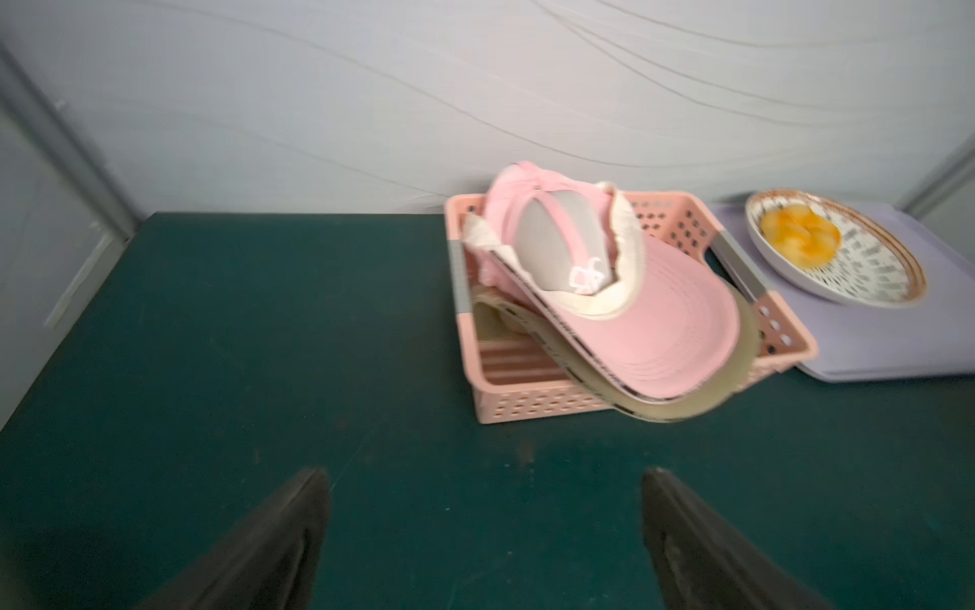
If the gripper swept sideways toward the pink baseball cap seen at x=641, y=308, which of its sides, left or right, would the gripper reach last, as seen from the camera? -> Right
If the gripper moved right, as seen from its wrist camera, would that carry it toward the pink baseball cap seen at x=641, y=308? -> Yes
